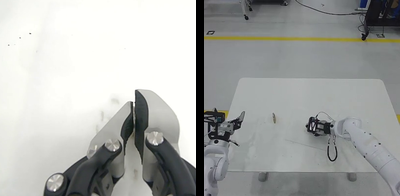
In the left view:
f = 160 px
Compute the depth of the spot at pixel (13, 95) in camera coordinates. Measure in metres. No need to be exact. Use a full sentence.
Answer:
In camera coordinates, the spot at pixel (13, 95) has a depth of 0.15 metres.
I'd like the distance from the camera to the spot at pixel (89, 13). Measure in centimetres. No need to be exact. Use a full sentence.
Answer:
The camera is separated from the spot at pixel (89, 13) by 17 centimetres.
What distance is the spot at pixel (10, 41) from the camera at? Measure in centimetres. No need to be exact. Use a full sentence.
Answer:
The spot at pixel (10, 41) is at a depth of 17 centimetres.
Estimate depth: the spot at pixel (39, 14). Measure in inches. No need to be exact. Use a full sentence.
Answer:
The spot at pixel (39, 14) sits 7 inches from the camera.
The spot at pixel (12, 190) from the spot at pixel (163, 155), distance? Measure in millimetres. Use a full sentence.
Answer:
Measured point to point, the spot at pixel (12, 190) and the spot at pixel (163, 155) are 123 millimetres apart.
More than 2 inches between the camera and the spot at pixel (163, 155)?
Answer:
yes
